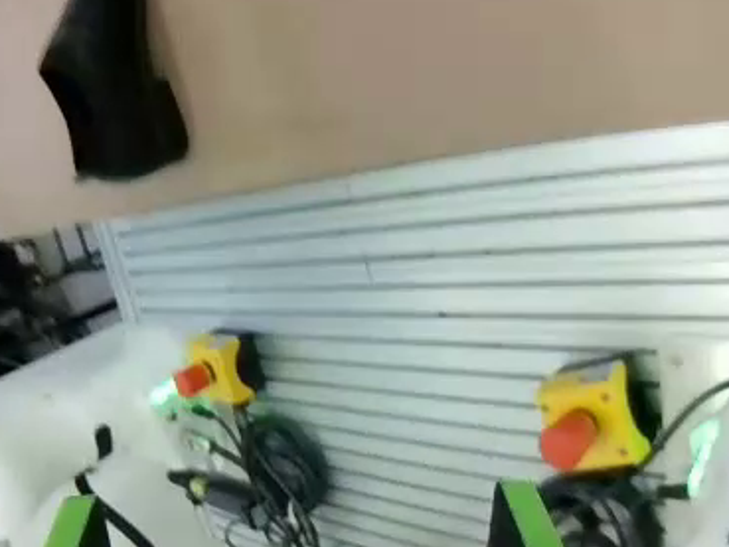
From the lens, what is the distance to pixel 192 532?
3.760 feet

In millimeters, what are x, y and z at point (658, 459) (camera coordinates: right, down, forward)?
(255, 155, 566)

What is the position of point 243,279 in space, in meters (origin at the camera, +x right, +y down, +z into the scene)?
(-0.145, 0.007, 0.857)

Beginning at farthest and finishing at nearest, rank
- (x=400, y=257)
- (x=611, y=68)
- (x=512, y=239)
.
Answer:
(x=400, y=257), (x=512, y=239), (x=611, y=68)

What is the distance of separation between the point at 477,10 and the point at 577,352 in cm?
32.1

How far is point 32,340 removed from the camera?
126.46 inches

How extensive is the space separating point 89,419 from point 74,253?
6.458 feet

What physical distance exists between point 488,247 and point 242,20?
284mm

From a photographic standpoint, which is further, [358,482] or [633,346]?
[358,482]

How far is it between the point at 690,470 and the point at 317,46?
0.45 meters

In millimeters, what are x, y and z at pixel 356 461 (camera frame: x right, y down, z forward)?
(-7, 226, 846)

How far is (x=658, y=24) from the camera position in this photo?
0.34 meters

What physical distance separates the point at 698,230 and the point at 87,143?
1.628 ft

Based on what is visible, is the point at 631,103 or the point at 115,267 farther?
the point at 115,267

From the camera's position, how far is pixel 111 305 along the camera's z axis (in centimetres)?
267.4

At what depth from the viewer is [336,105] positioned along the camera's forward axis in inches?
19.54

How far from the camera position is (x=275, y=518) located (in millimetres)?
932

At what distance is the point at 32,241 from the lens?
2964mm

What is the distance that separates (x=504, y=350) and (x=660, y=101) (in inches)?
13.28

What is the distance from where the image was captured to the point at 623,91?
370 millimetres

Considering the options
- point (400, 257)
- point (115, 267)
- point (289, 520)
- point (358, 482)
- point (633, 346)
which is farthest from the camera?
point (115, 267)

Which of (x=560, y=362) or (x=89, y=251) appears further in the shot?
(x=89, y=251)

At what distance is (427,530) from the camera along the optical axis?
81.0 centimetres
